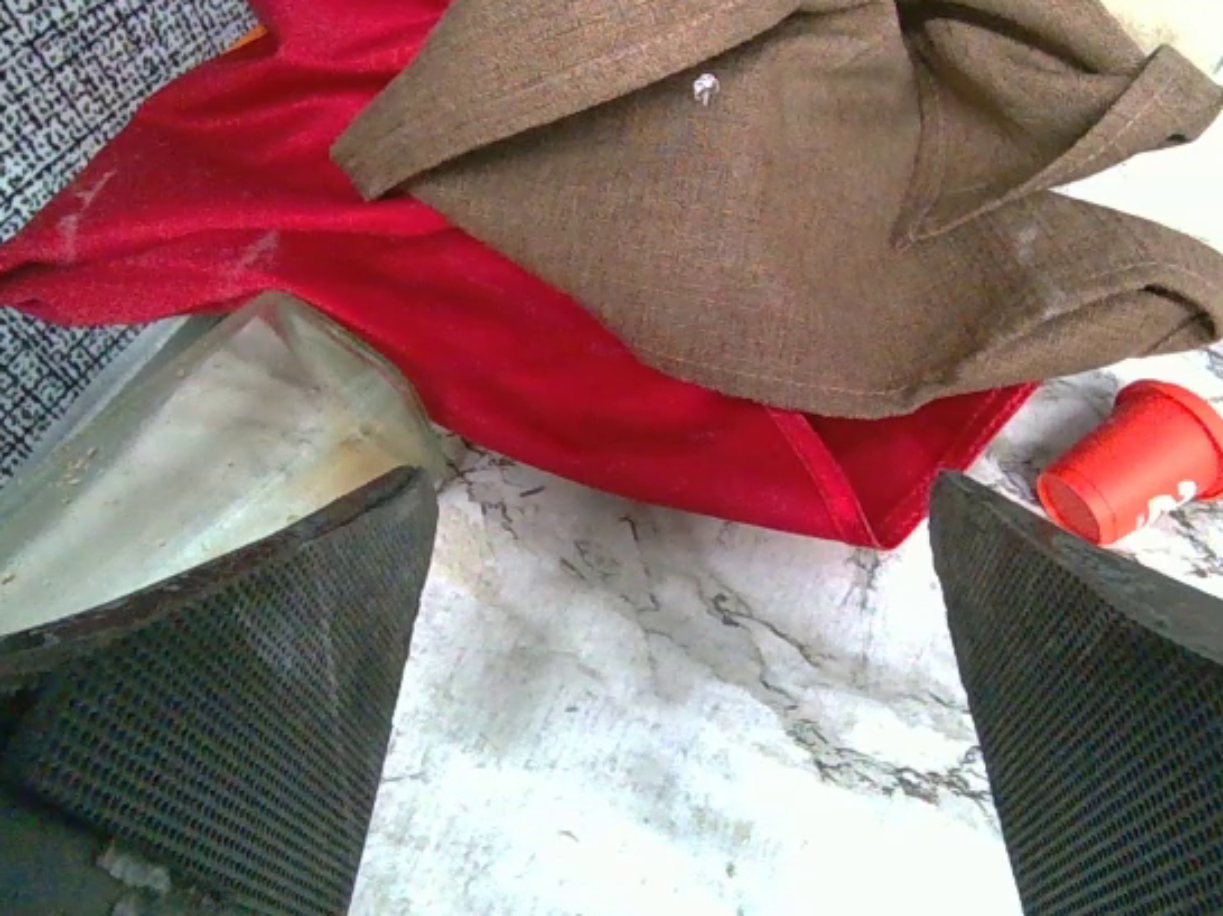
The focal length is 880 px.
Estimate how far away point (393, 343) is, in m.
0.219
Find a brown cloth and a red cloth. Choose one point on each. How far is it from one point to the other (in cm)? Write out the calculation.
Brown cloth: pixel (764, 92), depth ≈ 23.9 cm
Red cloth: pixel (218, 204), depth ≈ 25.1 cm
Offset in the image plane ≈ 15.9 cm
Depth offset = 25.1 - 23.9 = 1.2 cm
Total distance = √(offset in the image plane² + depth offset²) = √(15.9² + 1.2²) = 15.9 cm
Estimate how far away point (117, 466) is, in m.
0.235
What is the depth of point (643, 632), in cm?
21.9
